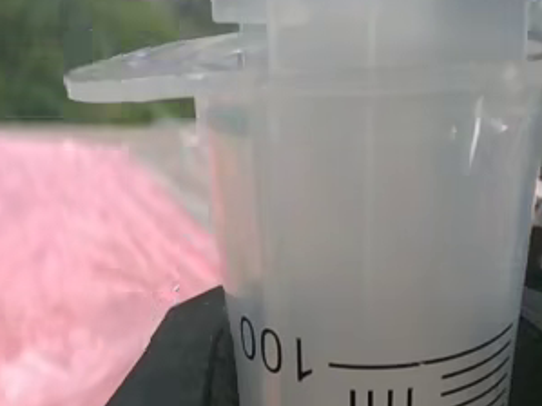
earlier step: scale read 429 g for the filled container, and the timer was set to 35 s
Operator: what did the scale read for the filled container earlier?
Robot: 429 g
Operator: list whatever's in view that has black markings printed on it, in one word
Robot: syringe
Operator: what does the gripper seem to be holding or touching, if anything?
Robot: it seems to be holding a big cloudy plastic syringe.
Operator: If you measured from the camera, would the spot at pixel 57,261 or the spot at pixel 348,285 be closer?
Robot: the spot at pixel 348,285
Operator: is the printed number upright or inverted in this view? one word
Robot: inverted
